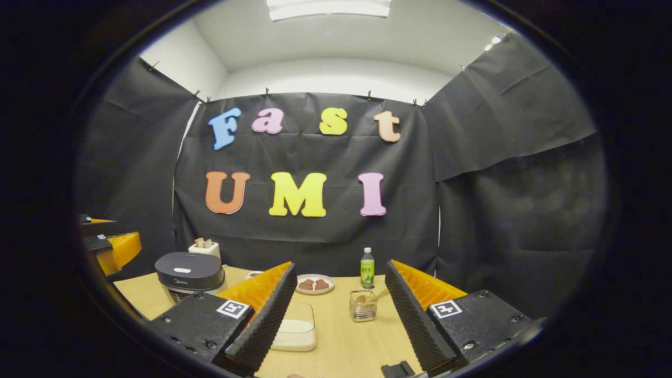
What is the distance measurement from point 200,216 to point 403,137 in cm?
153.9

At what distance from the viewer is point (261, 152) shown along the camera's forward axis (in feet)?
3.594

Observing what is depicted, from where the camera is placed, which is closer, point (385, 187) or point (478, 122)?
point (478, 122)

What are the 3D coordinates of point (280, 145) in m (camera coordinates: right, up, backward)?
(-0.368, 0.329, -1.120)

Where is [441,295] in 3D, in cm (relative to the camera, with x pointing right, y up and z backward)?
(6.5, -7.4, -7.5)

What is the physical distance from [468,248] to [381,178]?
2.423 feet

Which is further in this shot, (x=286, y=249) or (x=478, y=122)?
(x=286, y=249)

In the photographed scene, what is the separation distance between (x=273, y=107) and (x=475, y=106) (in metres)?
1.352

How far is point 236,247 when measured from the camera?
3.048 feet

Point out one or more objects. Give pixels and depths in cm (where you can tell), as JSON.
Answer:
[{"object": "green bottle", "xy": [367, 268], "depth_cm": 71.0}, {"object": "cooker", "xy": [189, 271]}, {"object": "rice box", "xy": [296, 327]}, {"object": "plate", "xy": [315, 285], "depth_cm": 71.4}, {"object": "chopstick holder", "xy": [363, 307], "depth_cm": 41.3}]

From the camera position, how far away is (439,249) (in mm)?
987

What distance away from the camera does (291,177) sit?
1110mm

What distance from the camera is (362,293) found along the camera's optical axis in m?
0.477

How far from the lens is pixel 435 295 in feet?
0.255

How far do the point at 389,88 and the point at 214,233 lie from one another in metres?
2.100

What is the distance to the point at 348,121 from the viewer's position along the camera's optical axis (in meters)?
1.213

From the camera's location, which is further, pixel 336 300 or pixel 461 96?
pixel 461 96

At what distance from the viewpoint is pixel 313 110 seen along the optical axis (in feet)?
3.890
